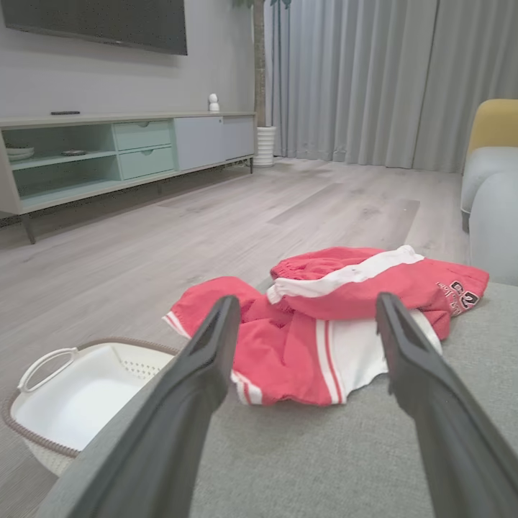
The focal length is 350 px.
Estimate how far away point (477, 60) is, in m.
3.170
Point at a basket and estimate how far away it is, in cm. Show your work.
Position in the image: (57, 412)
Edge pixels: (24, 441), (124, 338)
Apparent size = sqrt((124 - 24)^2 + (441 - 338)^2) = 144 px
Actual size: about 23.8 cm
Distance = focal length * actual size / apparent size = 350 * 23.8 / 144 = 57.8 cm
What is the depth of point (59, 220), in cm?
182.6
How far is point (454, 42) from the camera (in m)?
3.177
